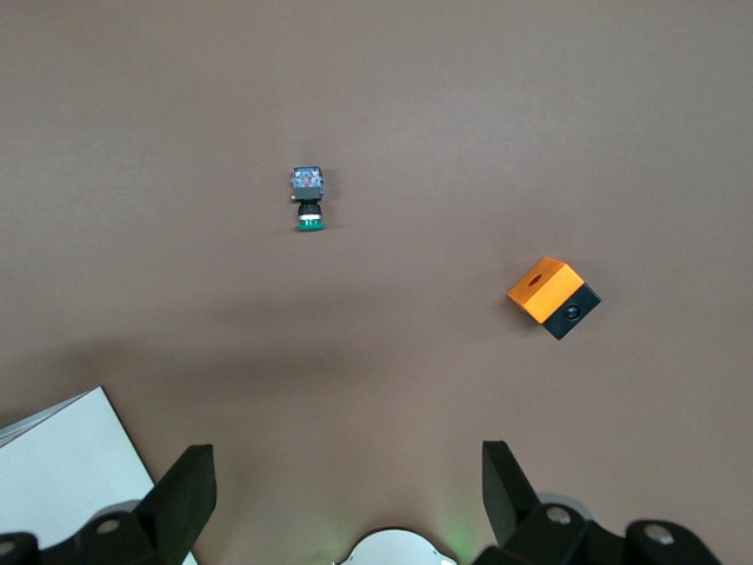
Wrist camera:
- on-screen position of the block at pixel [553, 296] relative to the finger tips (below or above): Above.
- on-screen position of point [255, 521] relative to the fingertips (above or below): Below.
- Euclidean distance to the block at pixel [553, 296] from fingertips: 17.2in.
